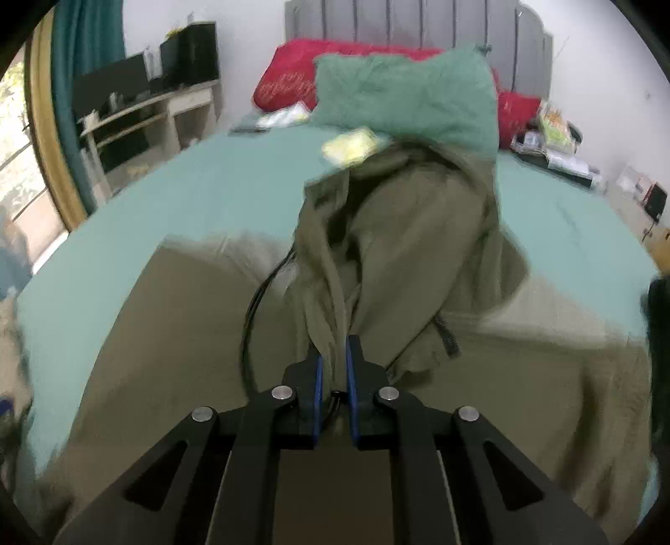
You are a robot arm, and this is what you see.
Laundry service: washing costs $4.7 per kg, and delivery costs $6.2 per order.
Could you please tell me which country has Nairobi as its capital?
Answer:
Nairobi is the capital of Kenya.
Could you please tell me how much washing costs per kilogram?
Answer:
$4.7 per kg
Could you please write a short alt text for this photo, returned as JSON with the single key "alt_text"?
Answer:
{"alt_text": "A robot gripper over an olive-green hooded garment spread on a bed with pillows at the far end"}
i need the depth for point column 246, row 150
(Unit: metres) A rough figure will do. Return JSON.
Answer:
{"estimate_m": 0.58}
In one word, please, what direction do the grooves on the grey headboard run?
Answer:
Vertical
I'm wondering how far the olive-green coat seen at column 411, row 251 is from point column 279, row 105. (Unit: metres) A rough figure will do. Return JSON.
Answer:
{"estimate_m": 1.02}
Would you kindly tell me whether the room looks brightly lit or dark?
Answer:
The room looks brightly lit, with daylight coming in at the left.
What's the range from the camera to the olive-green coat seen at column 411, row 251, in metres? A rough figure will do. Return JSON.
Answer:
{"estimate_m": 0.16}
